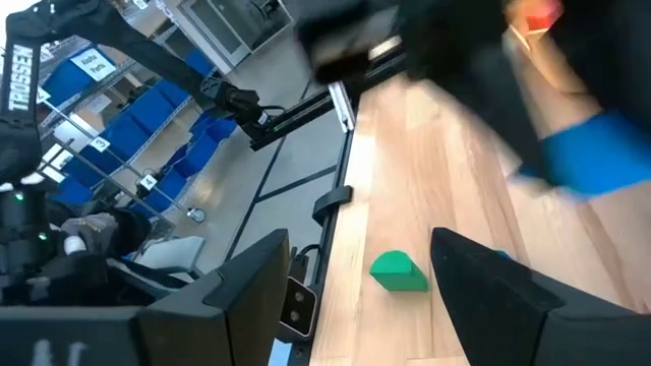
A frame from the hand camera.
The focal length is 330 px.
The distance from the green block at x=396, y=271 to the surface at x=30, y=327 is 239mm.
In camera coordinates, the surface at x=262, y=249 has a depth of 86mm.
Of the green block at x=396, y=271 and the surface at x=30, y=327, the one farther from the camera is the green block at x=396, y=271.
